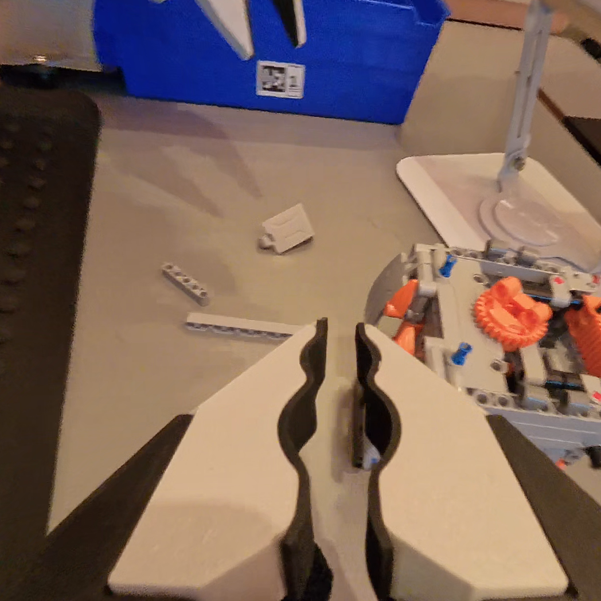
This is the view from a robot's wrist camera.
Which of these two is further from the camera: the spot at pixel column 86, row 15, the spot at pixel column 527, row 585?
spot at pixel column 86, row 15
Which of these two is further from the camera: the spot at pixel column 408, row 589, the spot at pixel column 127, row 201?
spot at pixel column 127, row 201
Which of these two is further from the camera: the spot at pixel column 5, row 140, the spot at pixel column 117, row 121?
spot at pixel column 117, row 121
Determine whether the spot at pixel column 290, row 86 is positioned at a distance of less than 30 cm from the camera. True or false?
false
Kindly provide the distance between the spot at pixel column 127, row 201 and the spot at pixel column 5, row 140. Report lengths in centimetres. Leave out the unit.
8.7
